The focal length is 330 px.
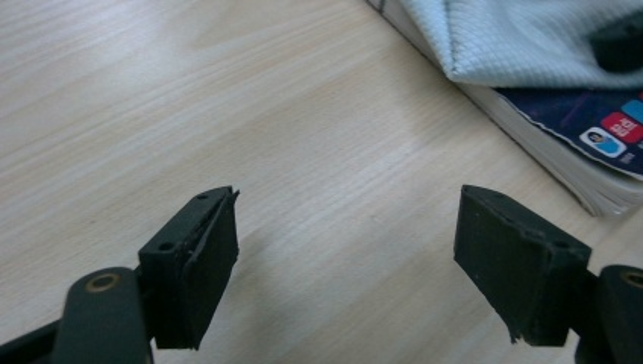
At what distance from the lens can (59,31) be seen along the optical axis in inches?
6.24

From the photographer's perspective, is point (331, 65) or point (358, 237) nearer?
point (358, 237)

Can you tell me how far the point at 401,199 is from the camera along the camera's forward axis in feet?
0.41

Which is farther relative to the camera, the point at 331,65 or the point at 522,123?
the point at 331,65

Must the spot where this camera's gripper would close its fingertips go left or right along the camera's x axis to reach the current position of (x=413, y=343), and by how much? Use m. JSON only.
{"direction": "right", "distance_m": 0.019}

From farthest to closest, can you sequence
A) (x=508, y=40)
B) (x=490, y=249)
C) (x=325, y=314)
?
1. (x=508, y=40)
2. (x=325, y=314)
3. (x=490, y=249)

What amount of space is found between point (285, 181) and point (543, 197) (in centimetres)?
9.8

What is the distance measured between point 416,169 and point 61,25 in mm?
182

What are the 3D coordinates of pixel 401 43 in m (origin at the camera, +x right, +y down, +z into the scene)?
(0.038, -0.067, 0.158)

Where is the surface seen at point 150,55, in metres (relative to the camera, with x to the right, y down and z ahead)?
(-0.080, -0.059, 0.153)

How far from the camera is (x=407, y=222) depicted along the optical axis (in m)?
0.12

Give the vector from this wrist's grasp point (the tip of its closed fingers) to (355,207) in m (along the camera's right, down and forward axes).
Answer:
(0.003, 0.002, 0.008)

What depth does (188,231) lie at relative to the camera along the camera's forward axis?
0.225 ft

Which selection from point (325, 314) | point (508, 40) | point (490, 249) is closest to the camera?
point (490, 249)

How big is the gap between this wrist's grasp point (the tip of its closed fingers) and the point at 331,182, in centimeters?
1.5

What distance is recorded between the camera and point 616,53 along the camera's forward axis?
0.13 m

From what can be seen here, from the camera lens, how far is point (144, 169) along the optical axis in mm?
127

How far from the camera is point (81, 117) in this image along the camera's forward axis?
0.14 meters

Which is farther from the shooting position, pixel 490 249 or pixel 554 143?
pixel 554 143

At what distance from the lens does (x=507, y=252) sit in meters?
0.07

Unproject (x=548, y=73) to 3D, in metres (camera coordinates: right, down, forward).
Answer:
(0.089, -0.043, 0.128)

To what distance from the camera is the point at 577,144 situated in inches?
4.67

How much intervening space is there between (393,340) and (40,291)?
0.12 metres

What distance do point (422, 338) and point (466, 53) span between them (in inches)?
3.96

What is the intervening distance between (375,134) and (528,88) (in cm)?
6.4

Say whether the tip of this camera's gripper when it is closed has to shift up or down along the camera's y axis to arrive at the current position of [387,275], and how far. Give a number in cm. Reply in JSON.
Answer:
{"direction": "down", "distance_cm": 2.4}

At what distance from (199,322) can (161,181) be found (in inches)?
2.88
